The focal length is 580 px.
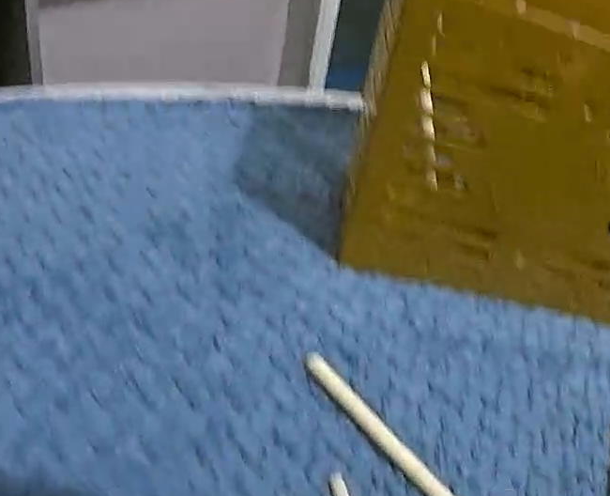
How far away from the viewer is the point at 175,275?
23.4 centimetres

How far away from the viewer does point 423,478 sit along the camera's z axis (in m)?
0.17

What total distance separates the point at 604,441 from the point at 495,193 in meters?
0.11

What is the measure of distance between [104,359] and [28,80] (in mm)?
851

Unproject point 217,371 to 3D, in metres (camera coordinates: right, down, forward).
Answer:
(-0.031, 0.043, 0.200)

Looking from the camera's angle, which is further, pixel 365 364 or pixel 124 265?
pixel 124 265

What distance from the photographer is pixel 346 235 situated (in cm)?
24.6

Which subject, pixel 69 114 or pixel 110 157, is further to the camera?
pixel 69 114

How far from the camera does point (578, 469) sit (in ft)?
0.62

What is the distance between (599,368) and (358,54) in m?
1.20

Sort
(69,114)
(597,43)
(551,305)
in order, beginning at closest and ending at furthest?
(597,43)
(551,305)
(69,114)

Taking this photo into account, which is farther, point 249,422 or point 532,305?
point 532,305

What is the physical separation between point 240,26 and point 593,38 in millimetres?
1062

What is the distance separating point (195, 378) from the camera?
0.642 ft

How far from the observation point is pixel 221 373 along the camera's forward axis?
0.653 ft

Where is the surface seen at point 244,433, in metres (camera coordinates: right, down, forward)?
(-0.020, 0.060, 0.181)

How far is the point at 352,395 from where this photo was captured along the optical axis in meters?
0.20

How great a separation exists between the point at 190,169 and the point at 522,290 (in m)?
0.17

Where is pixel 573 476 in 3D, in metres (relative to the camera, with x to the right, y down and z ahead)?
(0.101, 0.081, 0.186)

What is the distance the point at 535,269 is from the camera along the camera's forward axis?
243 millimetres

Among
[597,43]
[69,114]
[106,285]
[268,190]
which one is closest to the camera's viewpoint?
[597,43]

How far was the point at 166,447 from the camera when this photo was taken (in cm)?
17.3

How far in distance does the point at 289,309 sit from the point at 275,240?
0.142 ft
